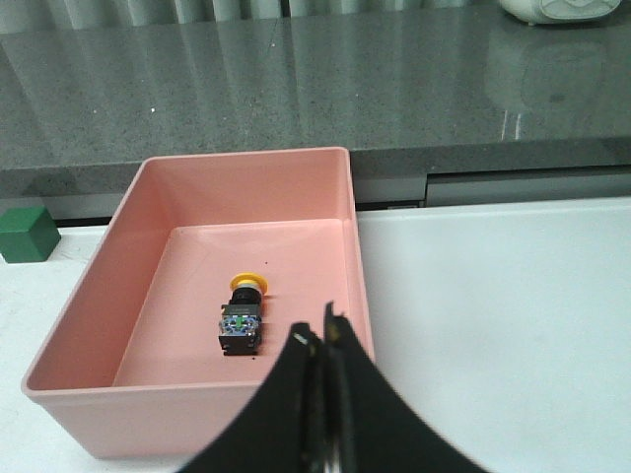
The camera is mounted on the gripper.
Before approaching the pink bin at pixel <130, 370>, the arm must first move 17.2 centimetres left and 21.1 centimetres down.
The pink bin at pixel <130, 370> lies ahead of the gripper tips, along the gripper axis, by 27.5 centimetres.
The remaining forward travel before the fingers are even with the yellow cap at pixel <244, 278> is 34.2 centimetres.
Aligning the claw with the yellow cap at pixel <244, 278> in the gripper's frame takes 7.5 centimetres left and 15.2 centimetres down.
